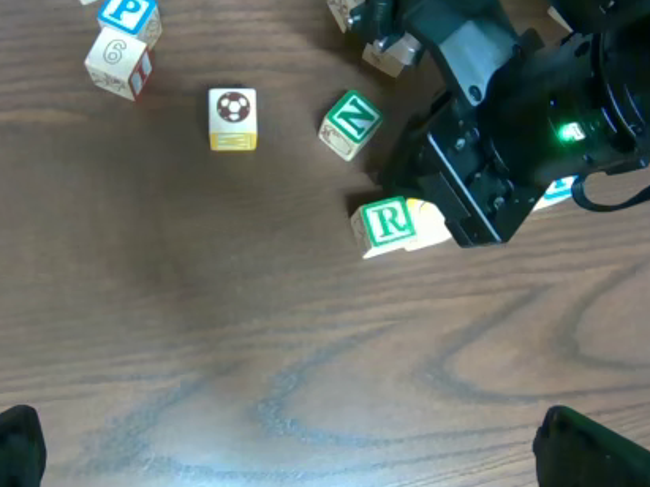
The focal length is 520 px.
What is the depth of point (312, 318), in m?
0.335
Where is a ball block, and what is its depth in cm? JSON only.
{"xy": [117, 62], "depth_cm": 32.3}
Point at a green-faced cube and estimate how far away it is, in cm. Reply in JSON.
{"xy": [385, 231], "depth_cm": 32.0}
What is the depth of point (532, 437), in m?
0.334
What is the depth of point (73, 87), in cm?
34.9
